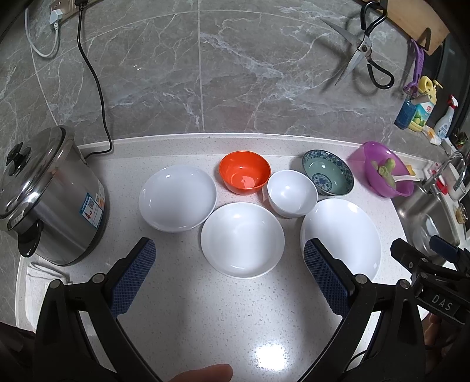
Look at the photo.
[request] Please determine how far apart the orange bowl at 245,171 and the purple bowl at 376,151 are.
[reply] 50.9 centimetres
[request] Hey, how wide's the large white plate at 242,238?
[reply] 16.5 centimetres
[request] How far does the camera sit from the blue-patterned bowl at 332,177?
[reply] 48.9 centimetres
